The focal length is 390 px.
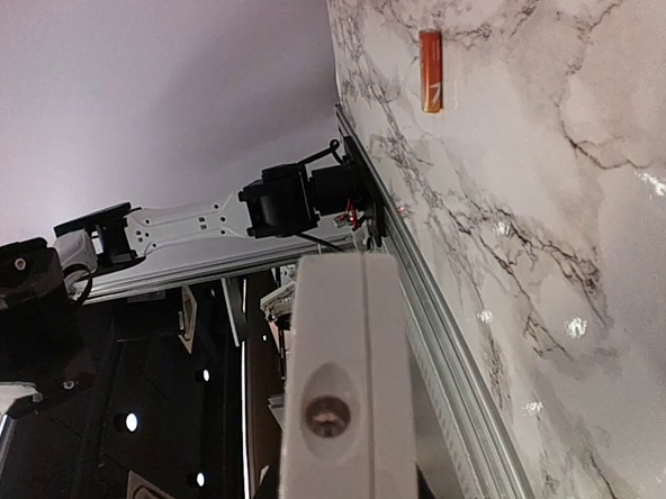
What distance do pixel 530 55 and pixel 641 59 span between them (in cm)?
4.7

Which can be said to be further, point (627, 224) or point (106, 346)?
point (106, 346)

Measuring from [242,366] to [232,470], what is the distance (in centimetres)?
144.5

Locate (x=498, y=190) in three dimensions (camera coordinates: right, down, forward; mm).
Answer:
(68, -24, 148)

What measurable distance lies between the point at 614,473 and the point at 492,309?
4.02 inches

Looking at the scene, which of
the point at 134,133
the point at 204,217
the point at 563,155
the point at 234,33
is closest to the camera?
the point at 563,155

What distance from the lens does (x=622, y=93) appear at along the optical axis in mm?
68

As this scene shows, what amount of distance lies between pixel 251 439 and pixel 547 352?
4947 mm

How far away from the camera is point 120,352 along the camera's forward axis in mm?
3328

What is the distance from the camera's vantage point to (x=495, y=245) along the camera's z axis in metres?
0.161

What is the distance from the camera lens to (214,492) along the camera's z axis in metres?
3.687

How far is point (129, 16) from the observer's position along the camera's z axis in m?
0.481

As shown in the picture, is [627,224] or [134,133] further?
[134,133]

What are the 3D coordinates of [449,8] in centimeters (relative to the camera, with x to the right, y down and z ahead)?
(5.2, -10.6, 14.3)

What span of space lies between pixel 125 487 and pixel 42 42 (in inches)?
129.98

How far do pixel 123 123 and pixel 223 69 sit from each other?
0.206m

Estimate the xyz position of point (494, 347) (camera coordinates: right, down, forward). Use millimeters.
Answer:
(82, 50, 181)

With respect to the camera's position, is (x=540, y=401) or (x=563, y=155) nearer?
(x=563, y=155)

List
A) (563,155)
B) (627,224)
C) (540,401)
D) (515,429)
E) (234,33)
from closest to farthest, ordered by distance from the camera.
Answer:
(627,224) → (563,155) → (540,401) → (515,429) → (234,33)

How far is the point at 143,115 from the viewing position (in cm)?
58.6

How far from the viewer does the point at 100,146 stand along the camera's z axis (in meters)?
0.606

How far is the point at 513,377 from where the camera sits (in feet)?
0.532

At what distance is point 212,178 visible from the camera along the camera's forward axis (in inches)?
26.70
